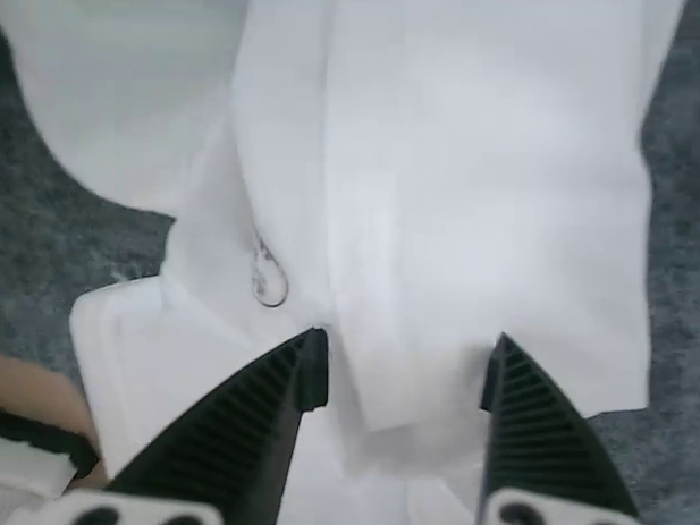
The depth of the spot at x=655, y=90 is one hundred twenty-one millimetres.
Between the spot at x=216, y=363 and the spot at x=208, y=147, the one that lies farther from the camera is the spot at x=216, y=363.
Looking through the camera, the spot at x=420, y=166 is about one hundred twenty-six millimetres away.
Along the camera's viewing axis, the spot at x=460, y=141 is one hundred twenty-four millimetres out.
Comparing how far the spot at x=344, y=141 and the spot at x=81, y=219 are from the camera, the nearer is the spot at x=344, y=141.
